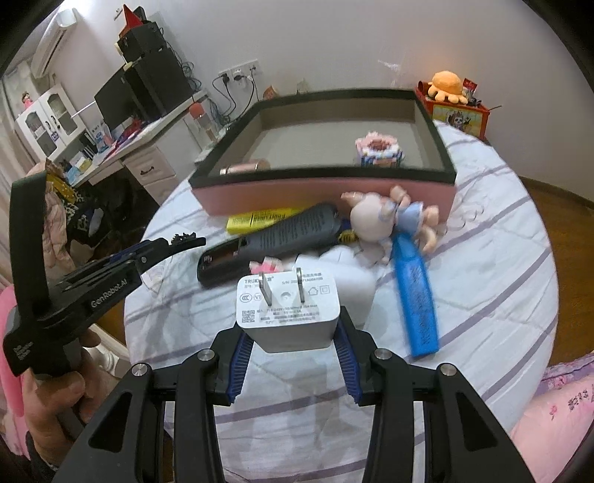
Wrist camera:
Give me the direct distance from point (398, 159) to the blue dress located at (394, 219). about 4.1 inches
Depth estimate for the yellow pack located at (260, 219), please. about 9.3 inches
Which one is closer to the lens, the white plug-in charger located at (288, 310) or the orange plush octopus located at (447, 87), in this image? the white plug-in charger
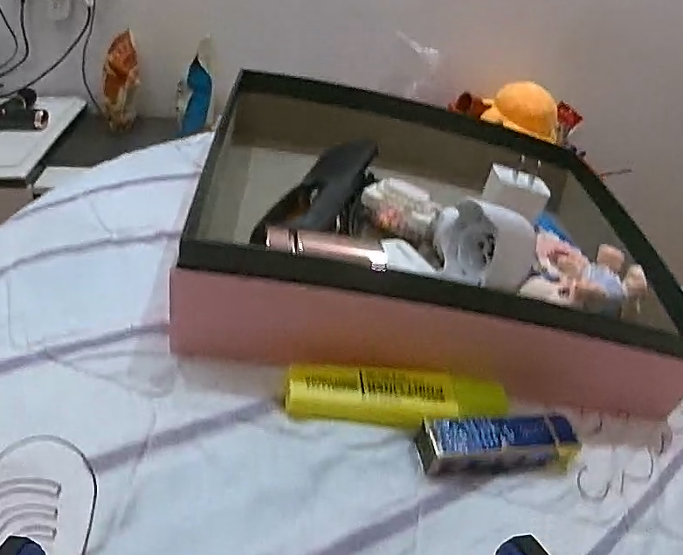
Give me the direct distance from the doll located at (585, 274) to the blue-and-gold bar located at (498, 442). about 4.6 inches
Depth estimate for the white charger located at (517, 189), please. about 13.3 inches
Which one is closer to the lens, the doll located at (585, 274) or the yellow highlighter located at (393, 394), in this image? the yellow highlighter
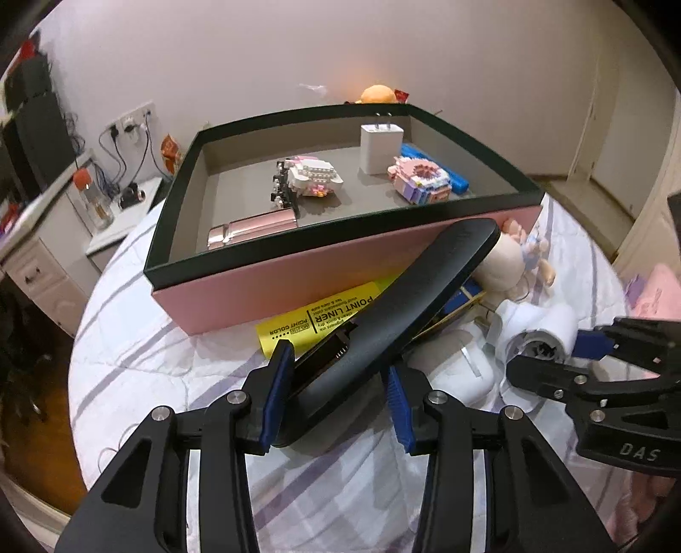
Give me the direct distance from the white earbud case located at (460, 374) to point (414, 208). about 3.5 inches
Depth estimate for the yellow highlighter pack located at (319, 323), please. about 5.6 inches
Which one is closer to the lens, the white charger located at (380, 147) or the pink metallic case located at (251, 230), in this image? the pink metallic case
